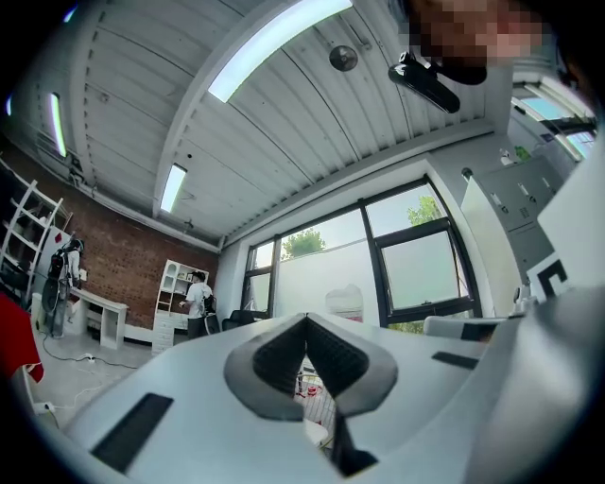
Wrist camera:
* **depth reading for the surface at 216,288:** 2.90 m.
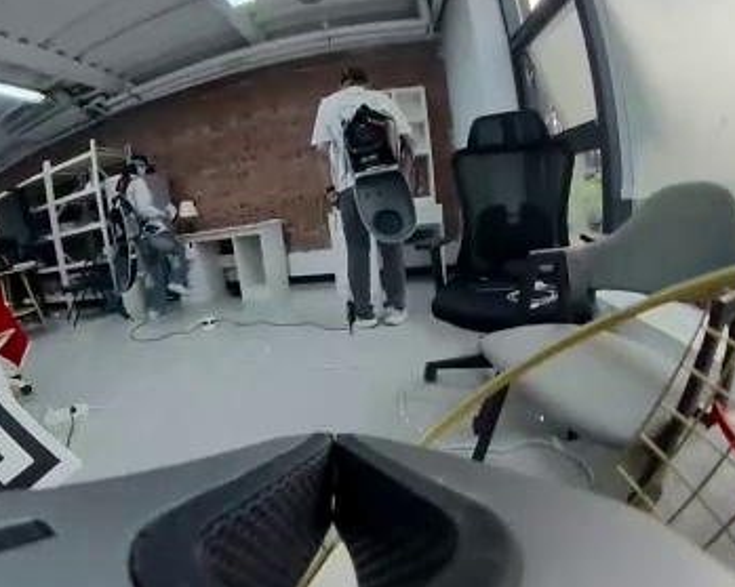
* **depth reading for the surface at 314,264:** 3.23 m.
